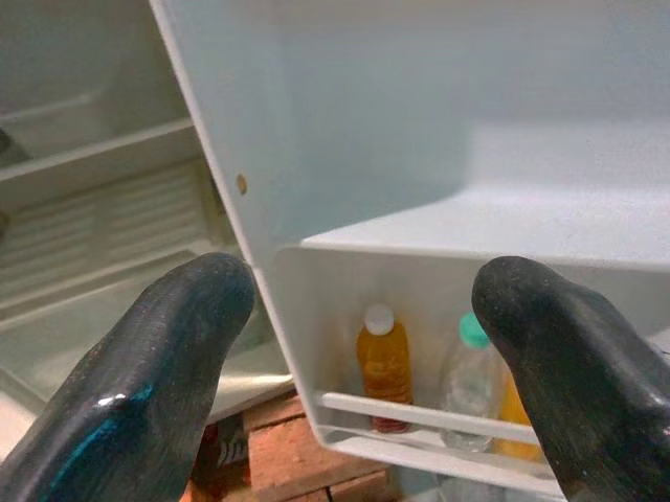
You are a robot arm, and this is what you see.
From this vantage point, how far off is the orange bottle located at (384, 366)?
a: 467 mm
b: 1359 mm
c: 2318 mm
d: 796 mm

a

I want to know how far the point at (227, 31) is from the camera.
a: 173 mm
b: 258 mm
c: 117 mm

b

In this photo, does the point at (477, 206) lie less than 500 mm from the point the shot was taken from?
a: Yes
b: No

a

How much greater is the camera distance to the point at (555, 229) than to the point at (205, 68)?
a: 51 mm
b: 106 mm

a

Which is at less depth: the point at (642, 213) or the point at (501, 453)?
a: the point at (642, 213)
b: the point at (501, 453)

a

The point at (280, 100) — depth?
a: 321 mm
b: 211 mm
c: 138 mm

a

what's the real distance the point at (642, 213) to the point at (227, 31)
a: 201 mm
b: 303 mm

b

